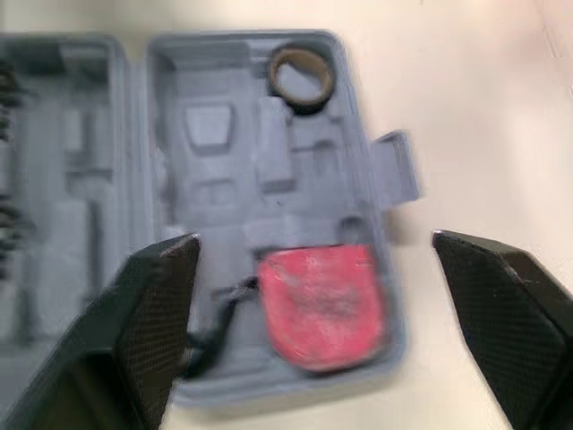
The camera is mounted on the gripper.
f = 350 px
the black tape roll @ (305, 60) breadth (cm) = 4.4
distance camera to the black tape roll @ (305, 60) (cm) = 22.4
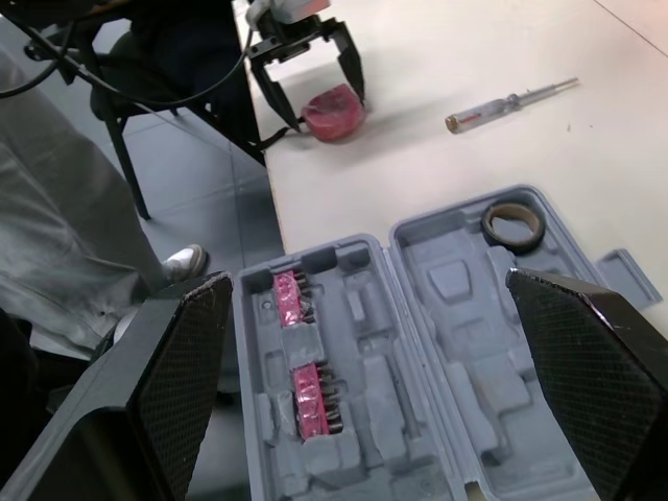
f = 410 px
distance camera to the black tape roll @ (516, 211) (cm) = 31.6
